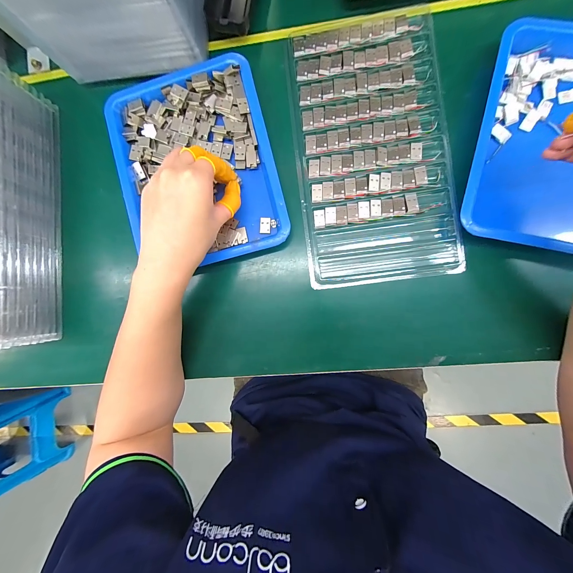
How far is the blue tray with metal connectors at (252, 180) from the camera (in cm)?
27.5
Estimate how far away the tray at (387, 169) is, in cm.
27.3
